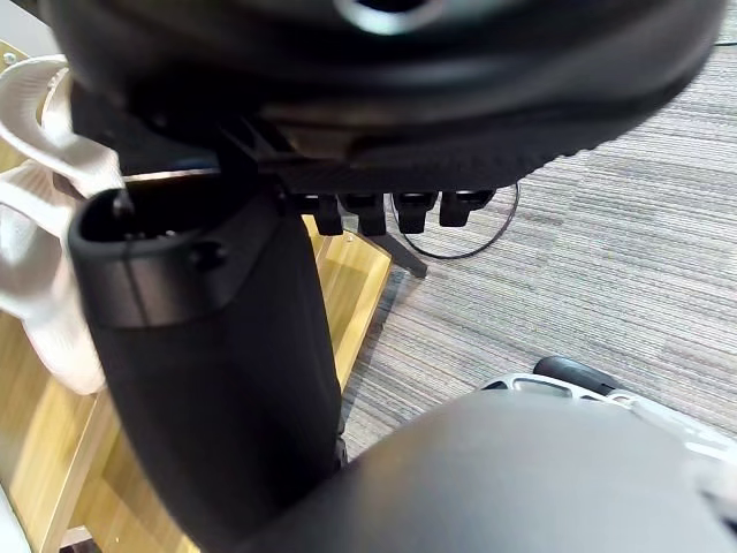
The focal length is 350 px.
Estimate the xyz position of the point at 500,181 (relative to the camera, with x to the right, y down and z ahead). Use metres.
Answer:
(0.026, -0.021, 0.072)

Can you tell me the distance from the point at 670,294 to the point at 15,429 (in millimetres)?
731

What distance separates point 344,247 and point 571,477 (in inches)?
20.13

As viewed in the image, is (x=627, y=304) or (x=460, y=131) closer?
(x=460, y=131)

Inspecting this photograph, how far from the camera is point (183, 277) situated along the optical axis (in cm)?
4.5

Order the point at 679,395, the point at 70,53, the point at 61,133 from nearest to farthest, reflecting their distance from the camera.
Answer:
the point at 70,53 < the point at 61,133 < the point at 679,395

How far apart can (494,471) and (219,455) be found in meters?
0.050

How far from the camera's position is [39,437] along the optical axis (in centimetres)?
26.1

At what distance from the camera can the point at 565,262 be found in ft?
1.736

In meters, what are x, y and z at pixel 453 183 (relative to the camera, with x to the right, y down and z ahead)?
(0.016, -0.020, 0.071)

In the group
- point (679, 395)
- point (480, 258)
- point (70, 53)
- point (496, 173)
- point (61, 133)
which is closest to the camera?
point (70, 53)

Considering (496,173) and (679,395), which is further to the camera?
(679,395)

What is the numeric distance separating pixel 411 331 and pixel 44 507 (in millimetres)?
486

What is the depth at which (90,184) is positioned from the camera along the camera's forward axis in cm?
22.1

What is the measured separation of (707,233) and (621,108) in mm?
586

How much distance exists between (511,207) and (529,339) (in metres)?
0.219

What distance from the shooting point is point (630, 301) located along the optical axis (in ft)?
1.595

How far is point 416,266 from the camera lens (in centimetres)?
58.4

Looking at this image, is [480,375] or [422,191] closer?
[422,191]

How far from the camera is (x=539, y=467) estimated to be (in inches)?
2.84

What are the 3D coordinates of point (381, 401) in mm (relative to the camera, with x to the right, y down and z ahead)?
(11, 212, 610)

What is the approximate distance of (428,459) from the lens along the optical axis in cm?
6.8

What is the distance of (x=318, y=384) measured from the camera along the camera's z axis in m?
0.061
